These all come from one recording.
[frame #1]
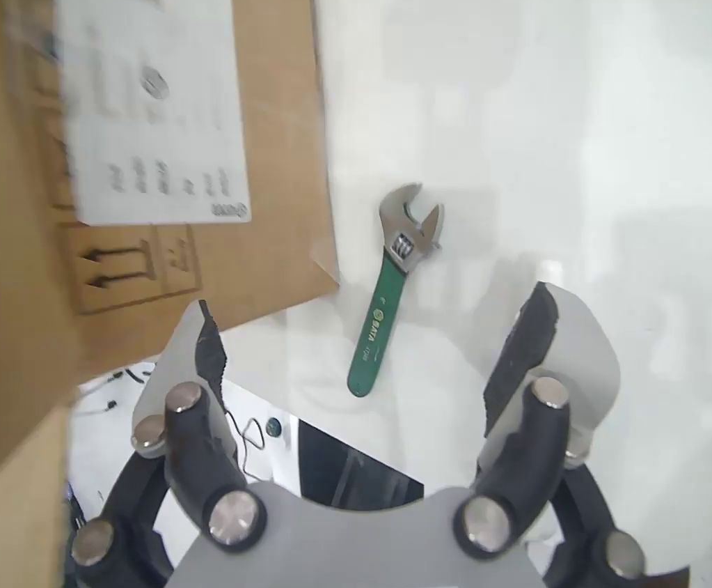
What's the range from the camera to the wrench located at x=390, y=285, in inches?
8.1
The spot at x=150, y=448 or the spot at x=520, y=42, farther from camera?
spot at x=520, y=42
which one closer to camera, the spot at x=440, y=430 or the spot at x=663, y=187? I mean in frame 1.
spot at x=663, y=187
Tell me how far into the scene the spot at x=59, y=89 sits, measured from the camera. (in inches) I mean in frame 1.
4.2
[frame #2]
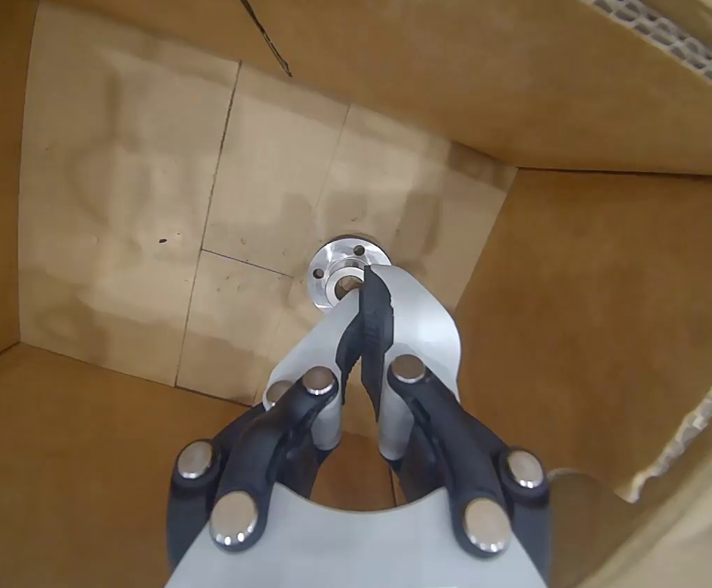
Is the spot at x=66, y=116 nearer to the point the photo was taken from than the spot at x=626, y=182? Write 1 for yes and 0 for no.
0
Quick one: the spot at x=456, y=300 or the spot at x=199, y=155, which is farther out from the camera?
spot at x=456, y=300
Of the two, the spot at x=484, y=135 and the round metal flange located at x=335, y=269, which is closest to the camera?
spot at x=484, y=135
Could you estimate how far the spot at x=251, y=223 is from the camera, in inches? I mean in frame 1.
7.0
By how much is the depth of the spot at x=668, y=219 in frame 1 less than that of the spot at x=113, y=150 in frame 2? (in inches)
2.6
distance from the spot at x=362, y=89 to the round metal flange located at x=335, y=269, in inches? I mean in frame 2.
3.9
